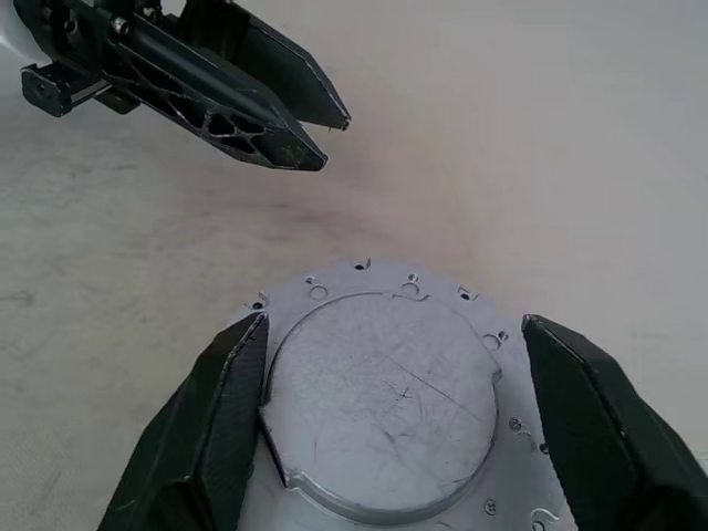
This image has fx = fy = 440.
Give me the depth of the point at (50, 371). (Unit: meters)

0.128 m.

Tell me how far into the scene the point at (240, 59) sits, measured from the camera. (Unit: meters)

Around 0.159 m.

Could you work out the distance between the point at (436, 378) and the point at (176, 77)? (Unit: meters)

approx 0.103 m

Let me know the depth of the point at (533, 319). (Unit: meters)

The camera is 0.098 m from the point at (533, 319).

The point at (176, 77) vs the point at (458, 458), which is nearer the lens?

That's the point at (458, 458).

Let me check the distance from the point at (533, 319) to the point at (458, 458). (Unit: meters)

The distance is about 0.034 m.

